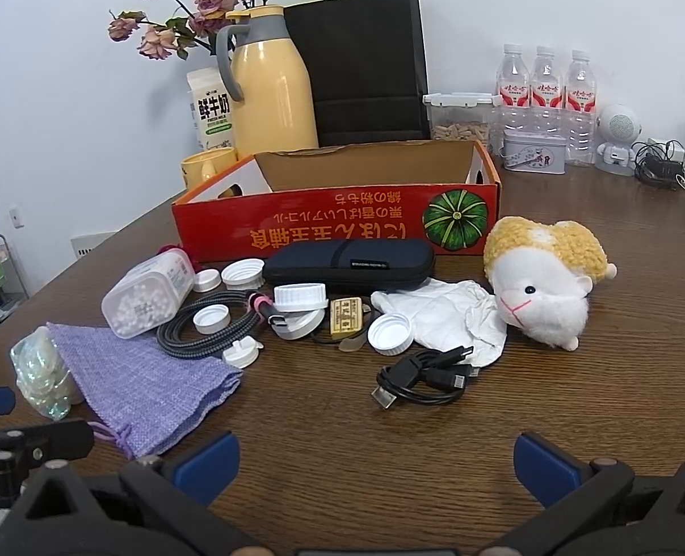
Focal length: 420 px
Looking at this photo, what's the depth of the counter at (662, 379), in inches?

8.2

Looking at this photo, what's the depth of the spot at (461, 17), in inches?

26.3

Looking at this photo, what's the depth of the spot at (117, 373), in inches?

10.2

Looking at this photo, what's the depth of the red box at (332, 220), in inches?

15.4

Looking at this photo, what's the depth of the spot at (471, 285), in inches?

12.4

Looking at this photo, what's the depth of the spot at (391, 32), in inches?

24.6

